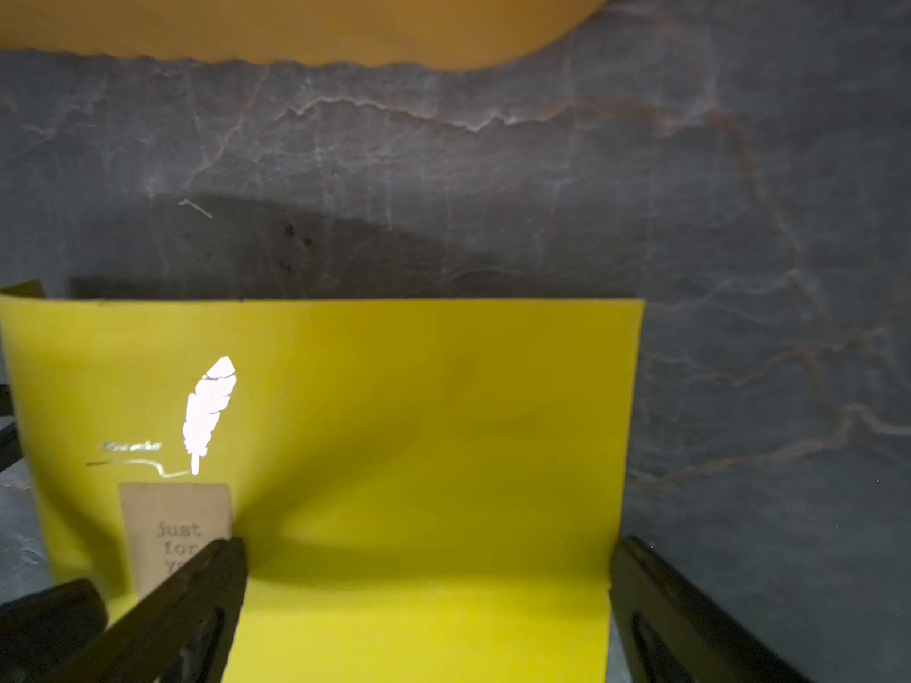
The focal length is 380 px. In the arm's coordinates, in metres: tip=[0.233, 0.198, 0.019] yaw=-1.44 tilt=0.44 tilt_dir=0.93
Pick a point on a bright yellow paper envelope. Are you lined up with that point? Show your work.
Bright yellow paper envelope: at (412, 442)
Spot straight below the gripper: (432, 555)
Offset right in the image ≈ -0.004 m
Offset up in the image ≈ 0.028 m
Image right, in the arm's axes = (cos(yaw), sin(yaw)) = (cos(-1.44), sin(-1.44)) = (0.130, -0.991)
Image up, in the arm's axes = (-sin(yaw), cos(yaw)) = (0.991, 0.130)
Move = offset right × image right + offset up × image up = -0.004 × (0.130, -0.991) + 0.028 × (0.991, 0.130) = (0.027, 0.008) m
Target = tip + move = (0.233, 0.198) + (0.027, 0.008) = (0.260, 0.206) m
Length of the move = √(0.027² + 0.008²) = 0.028 m
Lined up (within 0.02 m)? 0.028 ≥ 0.02, so no
